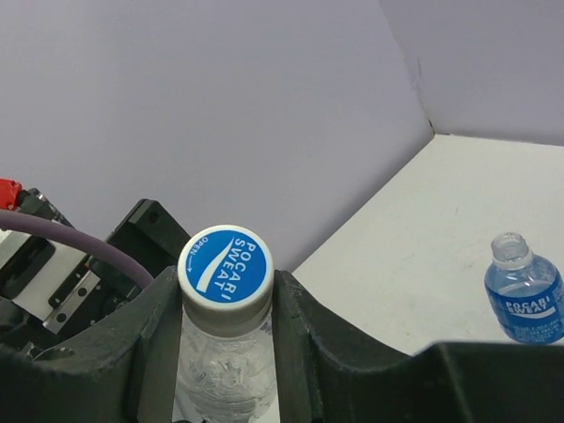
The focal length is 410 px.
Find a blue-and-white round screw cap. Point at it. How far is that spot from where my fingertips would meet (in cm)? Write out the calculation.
Where the fingertips would meet: pixel (227, 275), depth ≈ 14.9 cm
Blue-and-white round screw cap: pixel (226, 268), depth ≈ 12.5 cm
Forward = object depth - fingertip depth = 12.5 - 14.9 = -2.4 cm
Right of the fingertips ≈ 0.0 cm
Down from the fingertips ≈ -0.5 cm
Distance = √(forward² + right² + down²) = √((-2.4)² + 0.0² + (-0.5)²) = 2.5 cm
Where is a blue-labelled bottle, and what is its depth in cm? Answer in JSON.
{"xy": [524, 287], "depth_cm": 36.4}
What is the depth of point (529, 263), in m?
0.36
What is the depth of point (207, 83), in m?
0.68
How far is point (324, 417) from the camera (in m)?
0.06
